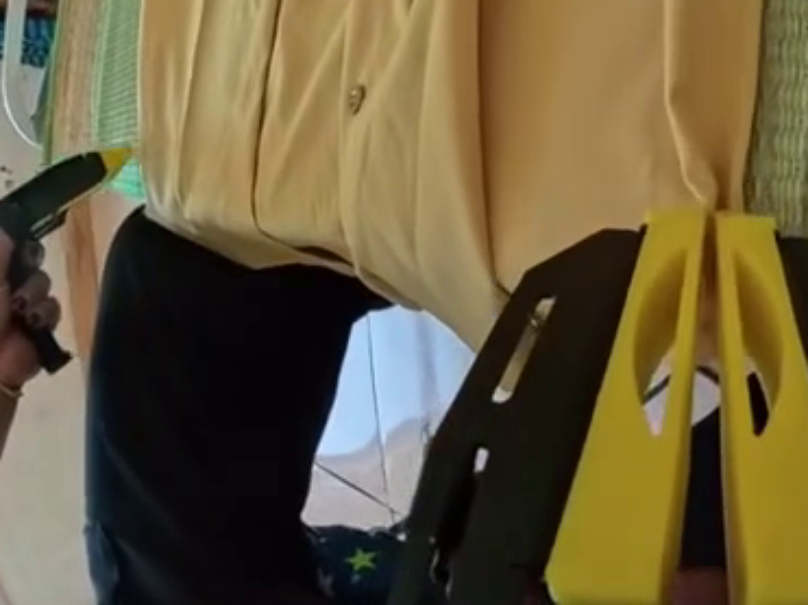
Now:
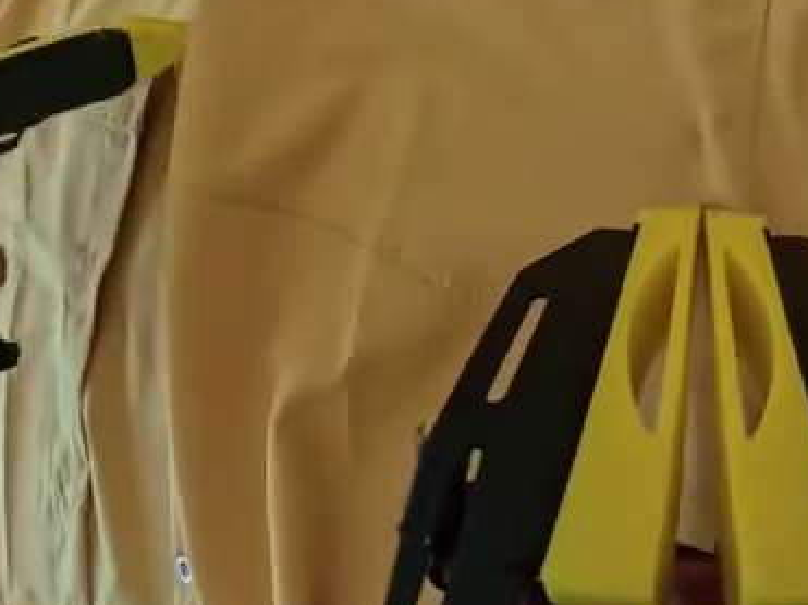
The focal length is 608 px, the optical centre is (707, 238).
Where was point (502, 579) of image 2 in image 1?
on the gripper
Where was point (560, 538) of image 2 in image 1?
on the gripper
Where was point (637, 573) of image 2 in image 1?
on the gripper
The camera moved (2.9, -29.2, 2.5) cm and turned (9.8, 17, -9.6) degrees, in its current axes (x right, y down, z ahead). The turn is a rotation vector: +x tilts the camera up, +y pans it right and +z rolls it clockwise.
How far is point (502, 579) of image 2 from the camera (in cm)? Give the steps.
In image 1: it moves with the camera, so can't triangulate
Depth: about 5.9 cm
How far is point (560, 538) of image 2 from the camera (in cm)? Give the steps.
In image 1: it moves with the camera, so can't triangulate
Depth: about 6.3 cm
